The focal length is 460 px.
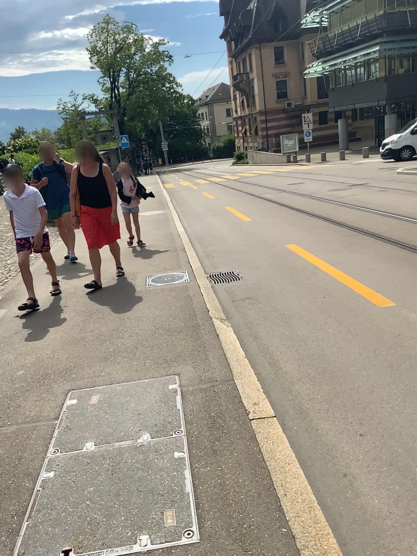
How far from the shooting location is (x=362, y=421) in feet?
8.28

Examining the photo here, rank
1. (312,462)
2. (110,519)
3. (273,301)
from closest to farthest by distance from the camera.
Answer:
(110,519) → (312,462) → (273,301)

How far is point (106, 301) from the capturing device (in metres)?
4.76

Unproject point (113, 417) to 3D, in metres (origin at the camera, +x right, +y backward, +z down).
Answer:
(-0.55, -2.69, 0.84)

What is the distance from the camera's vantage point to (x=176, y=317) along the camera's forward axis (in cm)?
420

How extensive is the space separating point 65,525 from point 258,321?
2485mm

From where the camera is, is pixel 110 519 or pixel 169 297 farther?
pixel 169 297

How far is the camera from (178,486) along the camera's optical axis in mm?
2078

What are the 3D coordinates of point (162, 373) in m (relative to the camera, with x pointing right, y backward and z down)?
(-0.31, -3.16, 0.70)

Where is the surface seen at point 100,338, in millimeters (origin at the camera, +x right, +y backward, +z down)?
(-893, -3828, 555)

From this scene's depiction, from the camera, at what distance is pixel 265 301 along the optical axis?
4523 mm

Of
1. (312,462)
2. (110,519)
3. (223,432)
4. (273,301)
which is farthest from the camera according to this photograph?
(273,301)

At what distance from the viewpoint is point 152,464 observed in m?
2.24

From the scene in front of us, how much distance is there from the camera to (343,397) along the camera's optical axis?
278cm

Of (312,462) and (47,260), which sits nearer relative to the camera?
(312,462)

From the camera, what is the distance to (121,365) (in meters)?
3.34

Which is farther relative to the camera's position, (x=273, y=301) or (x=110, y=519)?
(x=273, y=301)

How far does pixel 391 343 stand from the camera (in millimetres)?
3369

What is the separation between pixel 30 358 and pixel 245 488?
7.17 ft

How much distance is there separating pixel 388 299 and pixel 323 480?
2476 millimetres

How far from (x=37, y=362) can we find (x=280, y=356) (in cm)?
182

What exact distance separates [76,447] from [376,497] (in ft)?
4.88

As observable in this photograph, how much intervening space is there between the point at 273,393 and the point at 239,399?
0.96ft
